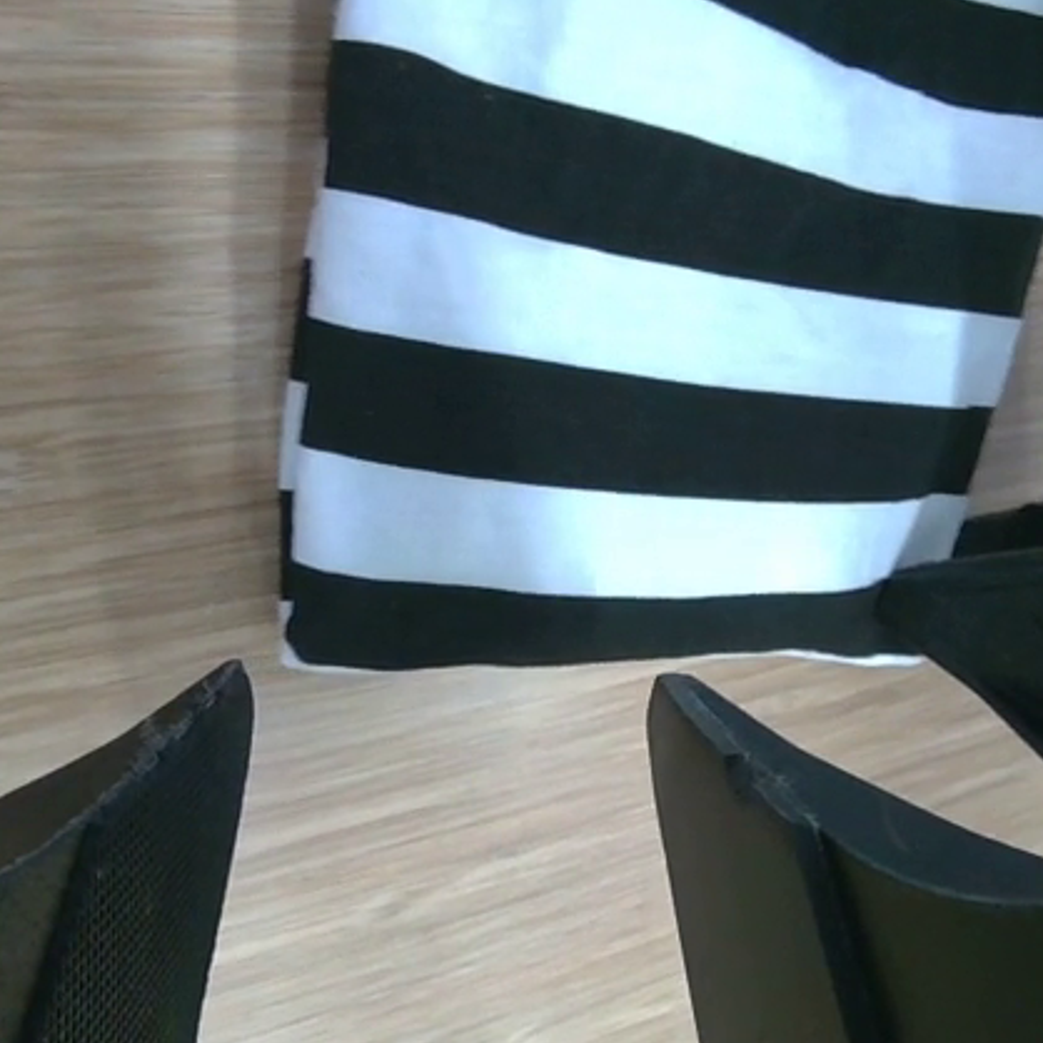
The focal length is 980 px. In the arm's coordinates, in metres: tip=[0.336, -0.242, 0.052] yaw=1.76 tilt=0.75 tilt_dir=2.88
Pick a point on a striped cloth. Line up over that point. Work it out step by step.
Striped cloth: pixel (672, 243)
Spot straight below the gripper: (410, 655)
Offset right in the picture ≈ 0.045 m
Offset up in the picture ≈ 0.069 m
Picture right, in the arm's axes = (cos(yaw), sin(yaw)) = (cos(1.76), sin(1.76)) = (-0.188, 0.982)
Picture up, in the arm's axes = (-sin(yaw), cos(yaw)) = (-0.982, -0.188)
Move = offset right * picture right + offset up * picture up = 0.045 * (-0.188, 0.982) + 0.069 * (-0.982, -0.188) = (-0.076, 0.031) m
New position = tip + move = (0.336, -0.242) + (-0.076, 0.031) = (0.260, -0.211) m
Length of the move = sqrt((-0.076)^2 + 0.031^2) = 0.082 m
Lined up before the move (within 0.02 m)? 0.082 >= 0.02, so no
